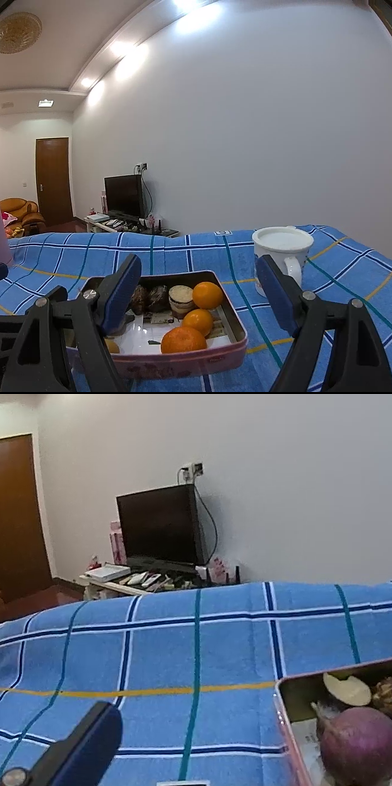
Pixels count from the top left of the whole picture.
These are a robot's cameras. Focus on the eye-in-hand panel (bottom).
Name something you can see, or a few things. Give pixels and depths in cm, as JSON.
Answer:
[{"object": "large purple round fruit", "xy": [361, 748], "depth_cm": 15.0}, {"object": "blue plaid towel cloth", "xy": [189, 650], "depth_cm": 33.9}]

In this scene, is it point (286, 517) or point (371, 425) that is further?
point (286, 517)

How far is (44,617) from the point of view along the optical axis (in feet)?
1.36

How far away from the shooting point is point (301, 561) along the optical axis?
4.896 feet

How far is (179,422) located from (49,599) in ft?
9.24

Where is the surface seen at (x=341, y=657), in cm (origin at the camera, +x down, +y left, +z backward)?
(6.5, -13.9, -30.3)

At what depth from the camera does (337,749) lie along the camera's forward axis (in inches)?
6.26

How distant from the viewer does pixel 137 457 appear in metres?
2.25

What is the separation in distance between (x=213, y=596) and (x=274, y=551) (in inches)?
50.44

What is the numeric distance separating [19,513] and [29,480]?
0.45 metres

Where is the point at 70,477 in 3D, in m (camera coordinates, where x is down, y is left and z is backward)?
(-1.150, 1.332, -3.239)

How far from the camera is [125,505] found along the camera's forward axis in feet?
7.25

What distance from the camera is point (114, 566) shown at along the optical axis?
2.47 m

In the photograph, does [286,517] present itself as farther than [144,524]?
No

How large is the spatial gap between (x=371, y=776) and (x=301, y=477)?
1.41m

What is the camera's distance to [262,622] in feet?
1.12

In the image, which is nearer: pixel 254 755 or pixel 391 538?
pixel 254 755

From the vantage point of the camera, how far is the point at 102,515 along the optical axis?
2852mm
